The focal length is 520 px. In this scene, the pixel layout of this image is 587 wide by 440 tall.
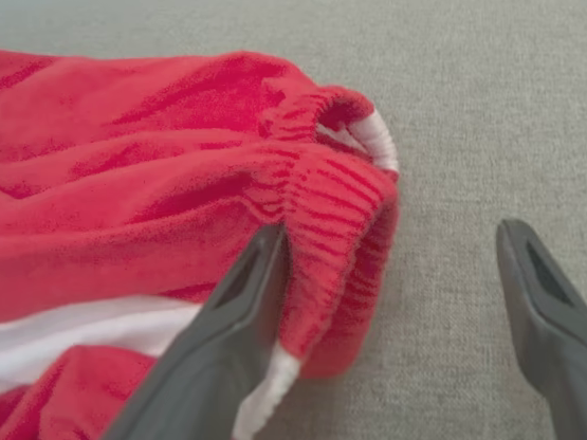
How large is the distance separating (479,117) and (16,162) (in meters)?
0.17

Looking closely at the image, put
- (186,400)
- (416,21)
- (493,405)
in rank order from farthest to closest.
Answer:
(416,21) → (493,405) → (186,400)

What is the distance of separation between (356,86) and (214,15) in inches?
5.09

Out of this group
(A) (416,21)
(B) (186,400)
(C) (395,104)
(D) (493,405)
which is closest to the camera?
(B) (186,400)

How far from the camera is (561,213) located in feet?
0.50

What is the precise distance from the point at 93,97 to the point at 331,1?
149 millimetres

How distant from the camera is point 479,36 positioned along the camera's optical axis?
24.0 cm

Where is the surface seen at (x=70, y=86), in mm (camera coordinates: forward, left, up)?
(230, 87, 54)

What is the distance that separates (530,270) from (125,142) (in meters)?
0.14

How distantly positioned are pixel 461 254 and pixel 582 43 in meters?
0.14

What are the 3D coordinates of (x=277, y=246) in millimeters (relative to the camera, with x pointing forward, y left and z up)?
(106, 3, -5)

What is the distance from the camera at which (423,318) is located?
139 mm

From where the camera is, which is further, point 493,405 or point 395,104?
point 395,104

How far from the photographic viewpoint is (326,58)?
0.25 meters

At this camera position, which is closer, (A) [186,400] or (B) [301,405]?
(A) [186,400]

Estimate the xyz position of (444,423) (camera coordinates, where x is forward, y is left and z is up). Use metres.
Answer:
(0.120, -0.036, -0.049)

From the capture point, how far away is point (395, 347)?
0.14 meters

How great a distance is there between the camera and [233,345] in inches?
3.34

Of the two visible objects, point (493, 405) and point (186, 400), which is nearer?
point (186, 400)

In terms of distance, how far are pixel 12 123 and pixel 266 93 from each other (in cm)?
10.2

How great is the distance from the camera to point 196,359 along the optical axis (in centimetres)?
8.0

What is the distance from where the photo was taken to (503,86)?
0.20m

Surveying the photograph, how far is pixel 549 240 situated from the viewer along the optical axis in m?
0.14
